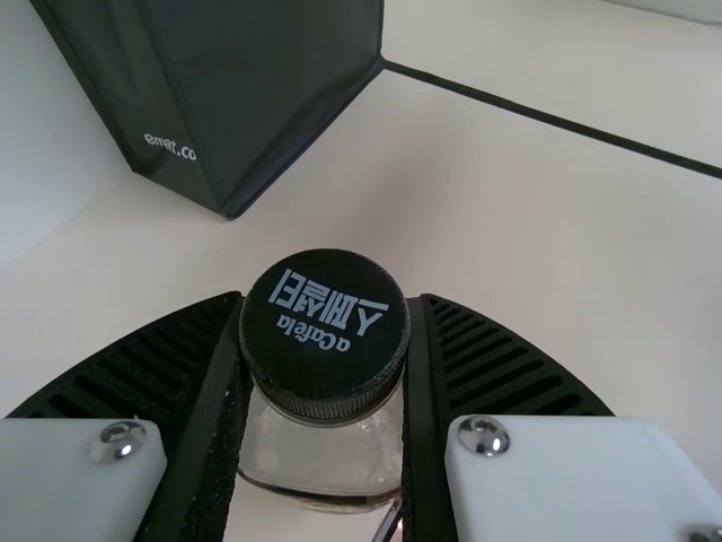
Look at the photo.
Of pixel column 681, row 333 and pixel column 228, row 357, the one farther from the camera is pixel column 681, row 333.
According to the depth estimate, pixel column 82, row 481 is 6.1 centimetres from the camera.
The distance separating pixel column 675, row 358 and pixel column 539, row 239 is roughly 13.5 centimetres.
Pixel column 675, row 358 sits 32.4 centimetres from the camera.
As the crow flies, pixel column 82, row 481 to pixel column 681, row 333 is 39.6 centimetres.
